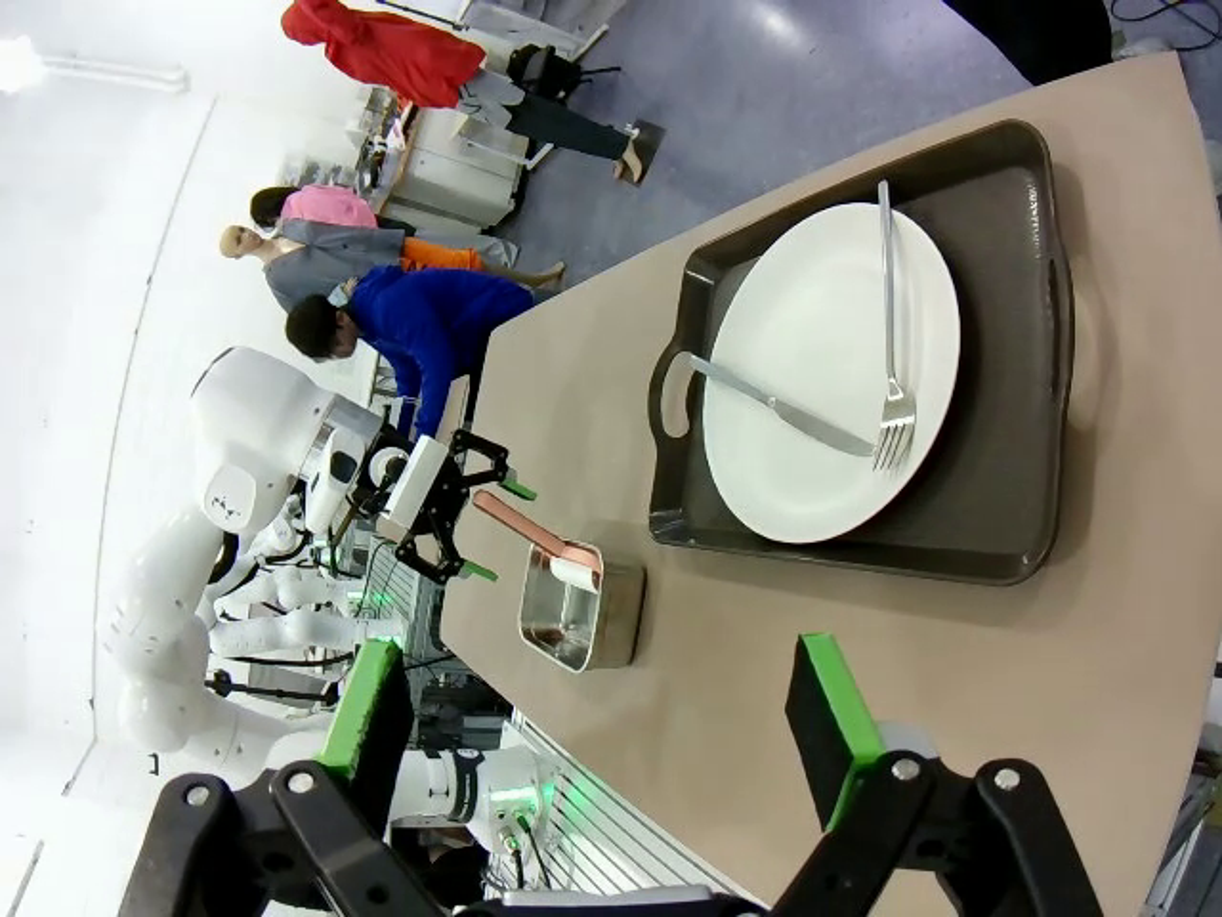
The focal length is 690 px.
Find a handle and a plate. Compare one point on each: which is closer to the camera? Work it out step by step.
Handle: at (485, 501), depth: about 67.6 cm
Plate: at (799, 335), depth: about 53.3 cm
Depths: 53.3 < 67.6
Closer: plate
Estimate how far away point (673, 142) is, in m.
2.623
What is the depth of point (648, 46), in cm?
302.8
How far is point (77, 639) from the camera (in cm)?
355.1
